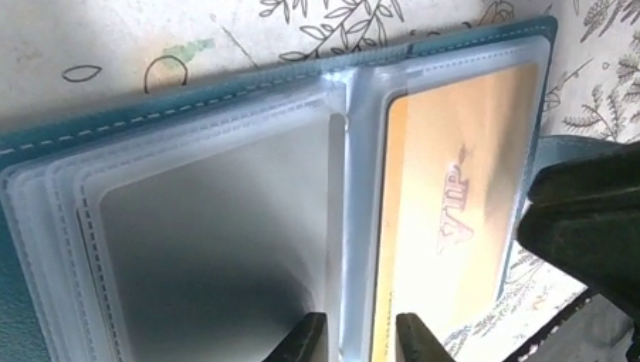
Prompt: From this vantage point, how far off is point <311, 131> in cm?
Response: About 13.1 centimetres

Prompt: Pick the farther one: point <217, 253> or point <430, 313>.
Response: Point <430, 313>

Prompt: Which is at a greater distance from the camera, point <324, 219> or point <64, 342>?
Response: Point <324, 219>

